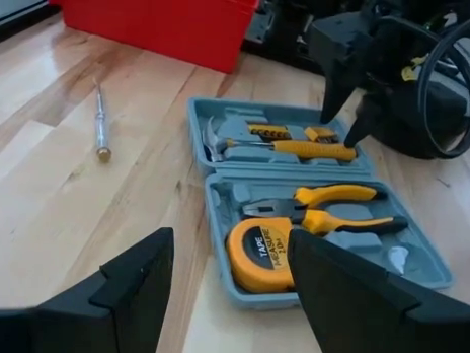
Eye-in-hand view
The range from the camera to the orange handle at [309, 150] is 36.6 centimetres.
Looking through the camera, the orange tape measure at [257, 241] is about 25.6 centimetres away.
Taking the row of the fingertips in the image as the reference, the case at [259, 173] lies above it.
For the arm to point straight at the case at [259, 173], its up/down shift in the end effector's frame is 4.3 centimetres down.
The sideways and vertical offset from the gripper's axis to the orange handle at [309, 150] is 10.3 centimetres to the right and 3.3 centimetres down.
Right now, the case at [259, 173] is 21.5 centimetres from the gripper tips.
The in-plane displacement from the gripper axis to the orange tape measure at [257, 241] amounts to 2.8 centimetres to the right and 7.3 centimetres down.
